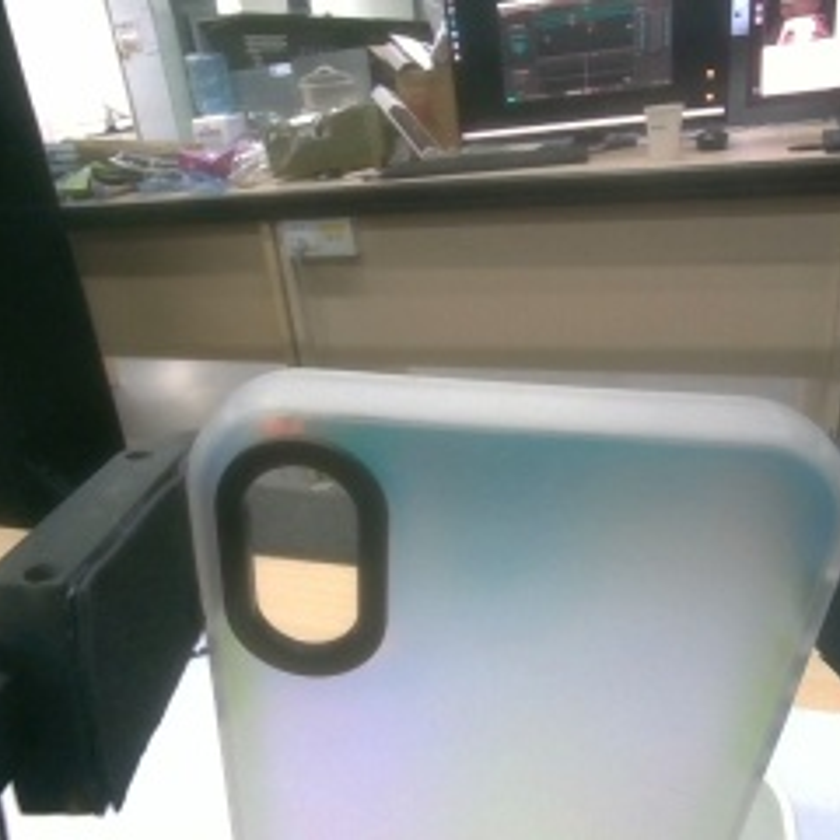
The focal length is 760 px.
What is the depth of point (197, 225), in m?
1.769
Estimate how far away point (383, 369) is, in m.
1.819
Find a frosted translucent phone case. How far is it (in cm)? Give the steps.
Location: (551, 701)
Edge pixels: (208, 605), (827, 605)
Size in pixels = 827 - 208 = 619 px
Real size ≈ 6.6 cm
Depth = focal length · real size / size in pixels = 760 · 6.6 / 619 = 8.1 cm
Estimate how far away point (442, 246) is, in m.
1.642
